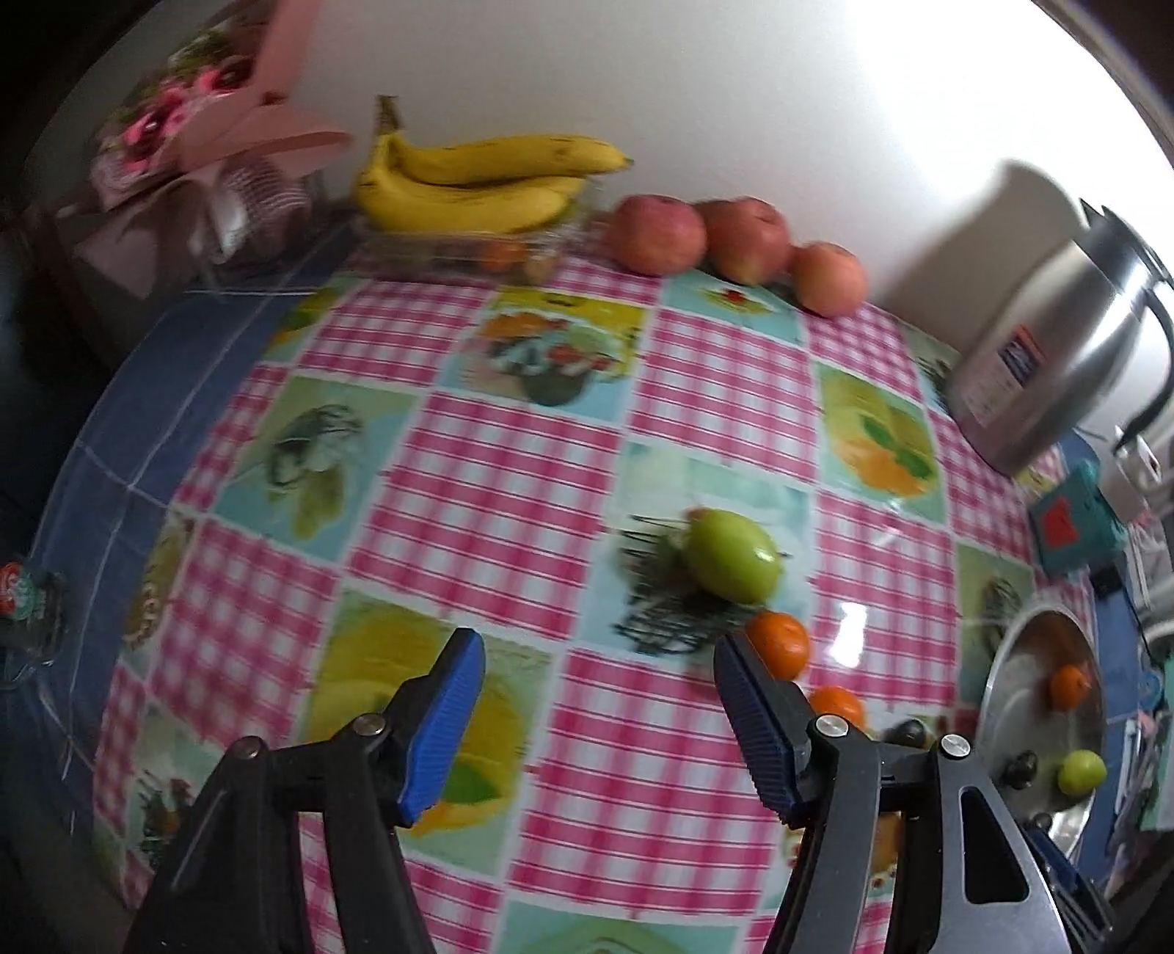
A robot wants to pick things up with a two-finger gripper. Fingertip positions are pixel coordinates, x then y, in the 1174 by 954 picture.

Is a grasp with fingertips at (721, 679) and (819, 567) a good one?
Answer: No

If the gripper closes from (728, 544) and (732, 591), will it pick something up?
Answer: No

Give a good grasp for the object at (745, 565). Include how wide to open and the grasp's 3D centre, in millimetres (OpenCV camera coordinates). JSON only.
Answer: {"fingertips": [[659, 613], [765, 510]], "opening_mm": 85, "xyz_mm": [62, 21, 221]}

